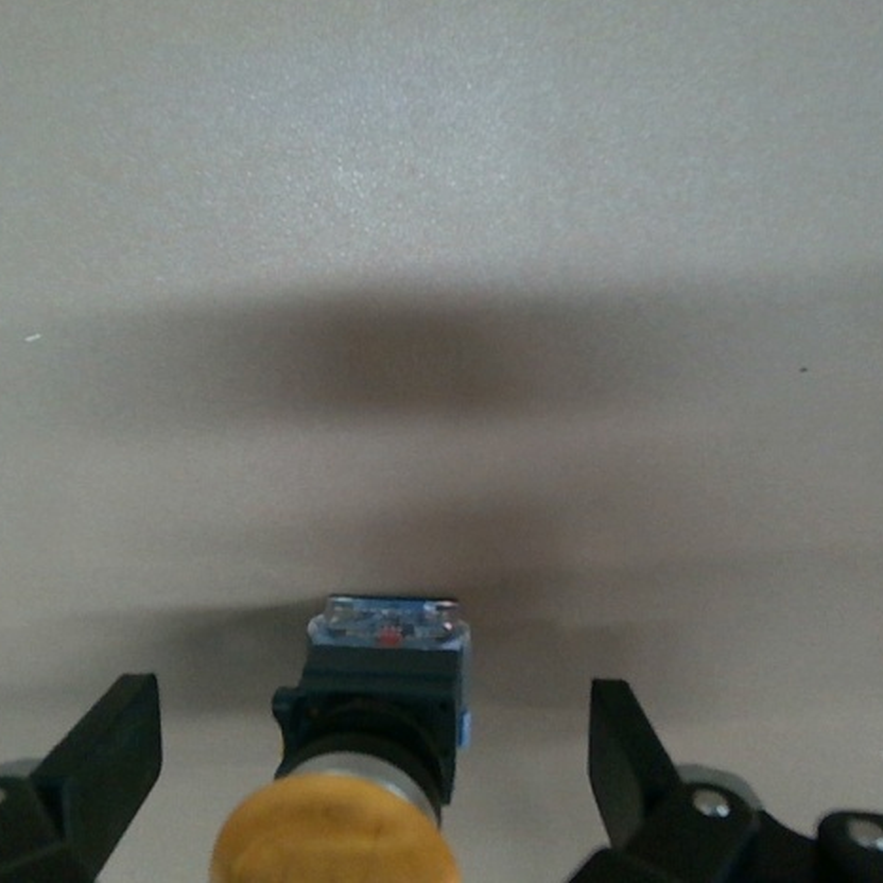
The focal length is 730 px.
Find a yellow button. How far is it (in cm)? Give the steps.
Pixel: (331, 836)
Opposite edges: (222, 827), (437, 827)
Span in pixels = 437 − 222 = 215 px
True span ≈ 3.4 cm
Depth = focal length × true span / span in pixels = 730 × 3.4 / 215 = 11.5 cm
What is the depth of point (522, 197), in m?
0.161
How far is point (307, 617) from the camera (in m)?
0.184
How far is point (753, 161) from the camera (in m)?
0.158
